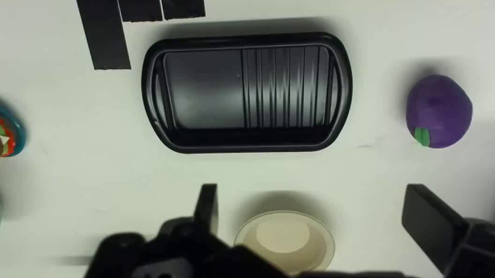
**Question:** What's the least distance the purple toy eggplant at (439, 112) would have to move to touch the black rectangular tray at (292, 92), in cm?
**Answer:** 7 cm

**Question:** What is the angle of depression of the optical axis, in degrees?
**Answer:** 61 degrees

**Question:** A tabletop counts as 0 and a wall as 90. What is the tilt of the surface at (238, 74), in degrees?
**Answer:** 1 degree

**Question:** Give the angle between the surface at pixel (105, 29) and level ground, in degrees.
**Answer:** 0 degrees

